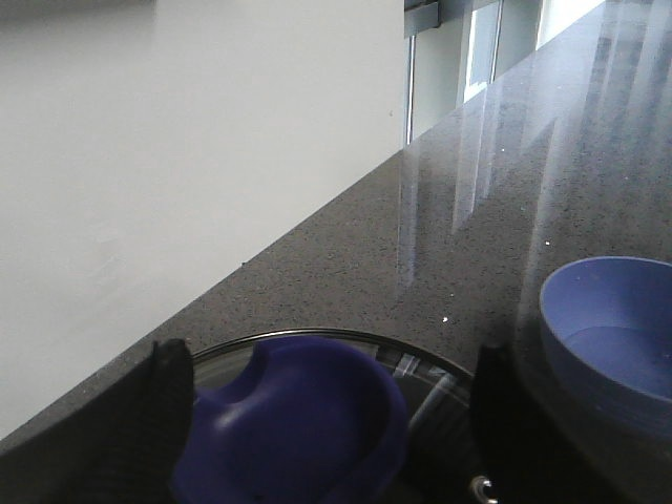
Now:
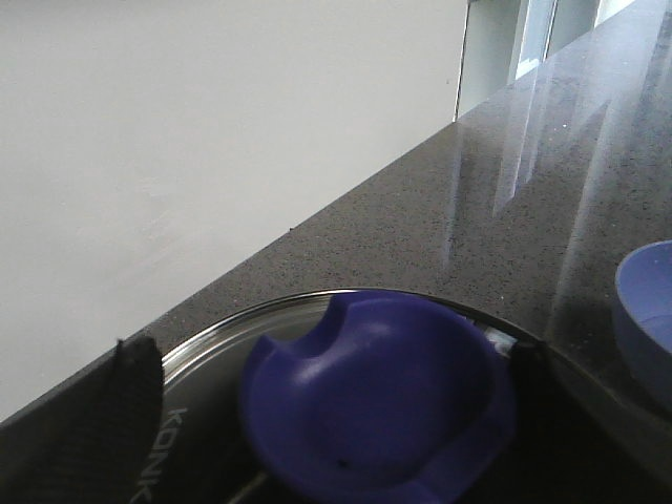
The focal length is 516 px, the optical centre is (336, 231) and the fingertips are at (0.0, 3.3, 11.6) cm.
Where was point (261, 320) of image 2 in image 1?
[205, 366]
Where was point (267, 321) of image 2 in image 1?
[209, 367]
